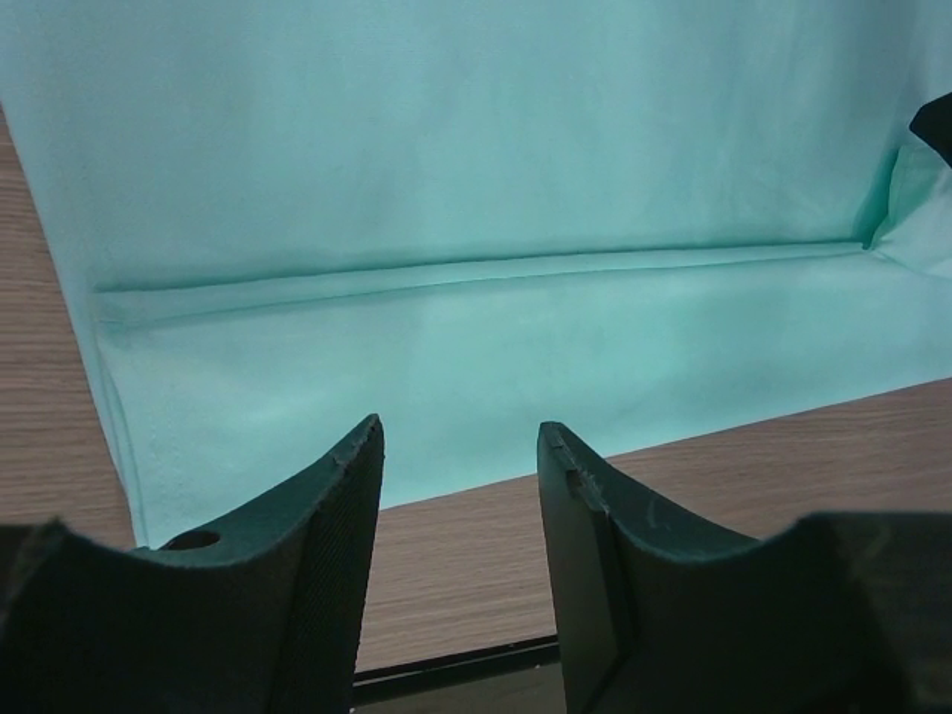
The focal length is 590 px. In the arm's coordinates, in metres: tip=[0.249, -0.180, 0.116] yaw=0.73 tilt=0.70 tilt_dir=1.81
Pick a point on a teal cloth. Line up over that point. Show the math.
Teal cloth: pixel (635, 222)
Spot straight below the gripper: (373, 340)
Gap right in the picture ≈ 0.123 m
Gap up in the picture ≈ 0.047 m
Picture right, in the arm's axes = (cos(yaw), sin(yaw)) = (cos(0.73), sin(0.73)) = (0.745, 0.667)
Picture up, in the arm's axes = (-sin(yaw), cos(yaw)) = (-0.667, 0.745)
Move = gap right × picture right + gap up × picture up = 0.123 × (0.745, 0.667) + 0.047 × (-0.667, 0.745) = (0.060, 0.117) m
New position = tip + move = (0.249, -0.180) + (0.060, 0.117) = (0.309, -0.063) m
Length of the move = √(0.060² + 0.117²) = 0.131 m
Lined up before the move (within 0.02 m)? 0.131 ≥ 0.02, so no
